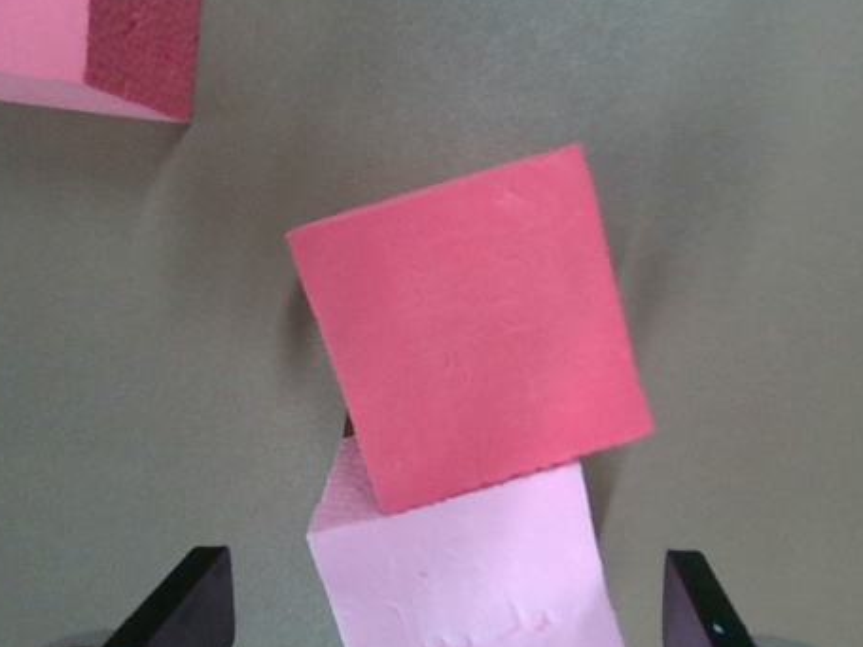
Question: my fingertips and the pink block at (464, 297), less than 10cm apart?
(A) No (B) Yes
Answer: B

